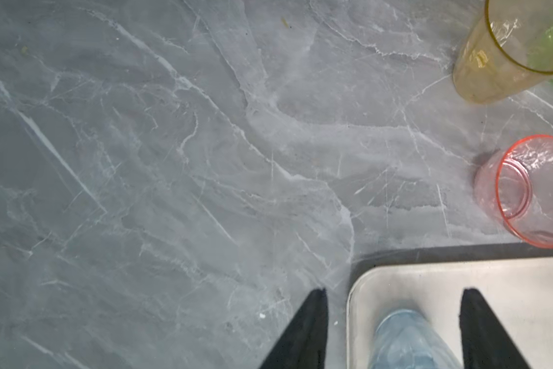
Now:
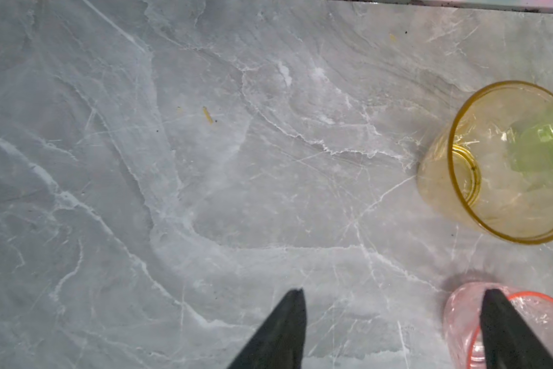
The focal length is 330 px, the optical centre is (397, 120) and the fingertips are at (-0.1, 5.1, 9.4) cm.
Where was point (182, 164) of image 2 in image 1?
[266, 59]
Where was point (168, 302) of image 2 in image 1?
[261, 160]
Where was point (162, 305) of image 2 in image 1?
[257, 162]
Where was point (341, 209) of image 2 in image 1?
[391, 98]
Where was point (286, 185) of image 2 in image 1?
[347, 78]
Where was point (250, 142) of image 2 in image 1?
[318, 44]
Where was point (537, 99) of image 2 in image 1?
out of view
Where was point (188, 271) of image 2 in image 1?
[275, 138]
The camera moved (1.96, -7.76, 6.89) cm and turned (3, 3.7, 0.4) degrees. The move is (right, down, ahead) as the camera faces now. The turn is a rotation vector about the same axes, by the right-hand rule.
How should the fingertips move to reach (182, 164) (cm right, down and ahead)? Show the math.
In image 1: (266, 59)
Lens distortion: small, but non-square pixels can throw off triangulation
Depth by eye ≈ 28.5 cm
Right of the camera ≈ -18.5 cm
Down from the camera ≈ 3.5 cm
Offset = (right, down, depth) - fingertips = (-18.5, 3.5, 28.5) - (-0.1, 5.1, 9.4) = (-18.4, -1.6, 19.1) cm
Would the fingertips close on that exact spot? no
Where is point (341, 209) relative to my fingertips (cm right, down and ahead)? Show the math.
In image 1: (391, 98)
Lens distortion: small, but non-square pixels can throw off triangulation
Depth by eye ≈ 29.5 cm
Right of the camera ≈ -4.9 cm
Down from the camera ≈ 7.4 cm
Offset = (right, down, depth) - fingertips = (-4.9, 7.4, 29.5) - (-0.1, 5.1, 9.4) = (-4.8, 2.3, 20.1) cm
Would the fingertips close on that exact spot? no
